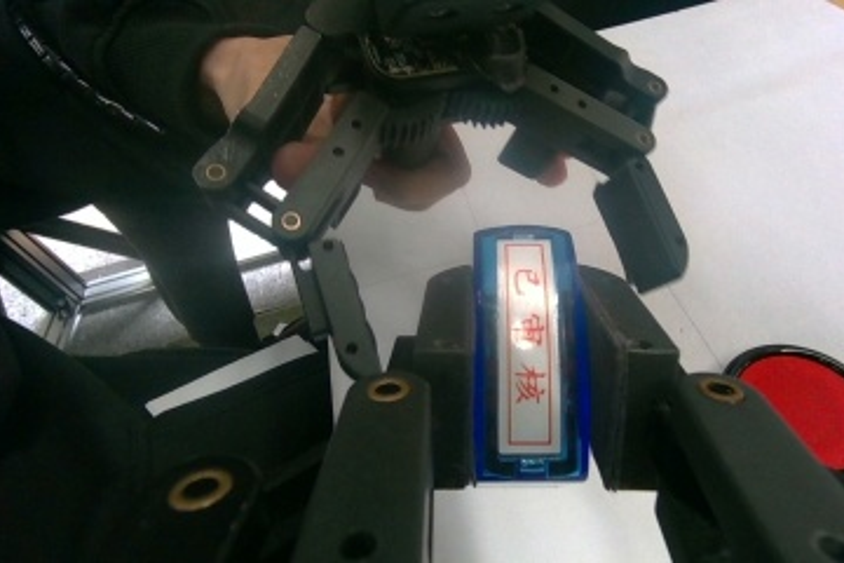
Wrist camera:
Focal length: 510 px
Please work out how wide the white label at column 528, row 289 is. Round it.
-> 0.01 meters.
What is the real-world size of the white label at column 528, row 289 at its longest? Round it.
-> 0.04 meters.
